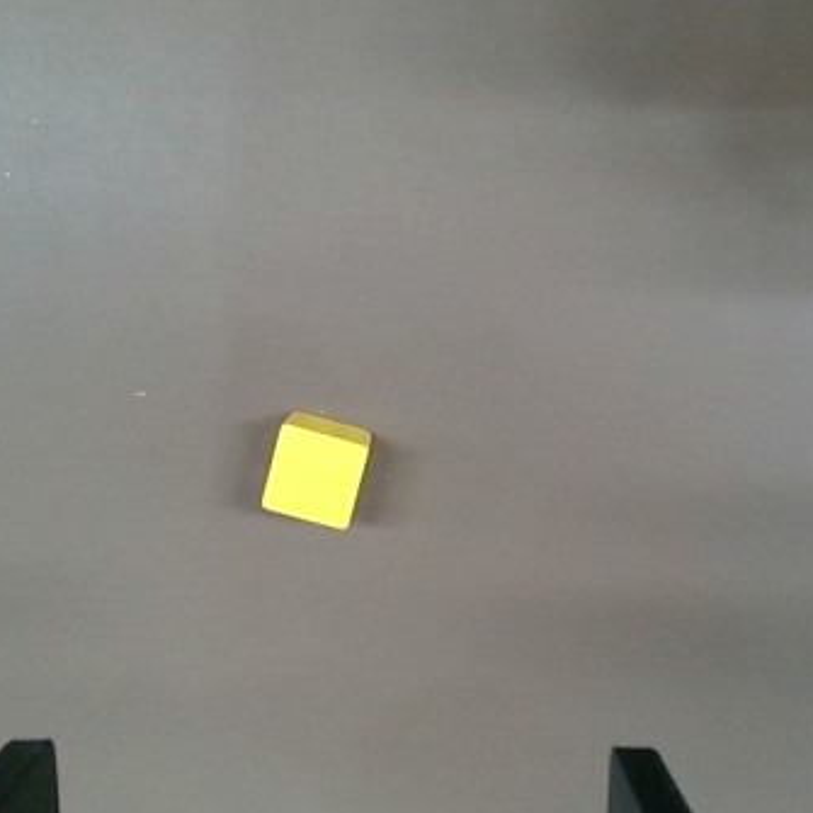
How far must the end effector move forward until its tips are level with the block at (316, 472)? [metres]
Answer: The block at (316, 472): 0.352 m.
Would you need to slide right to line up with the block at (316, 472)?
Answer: no
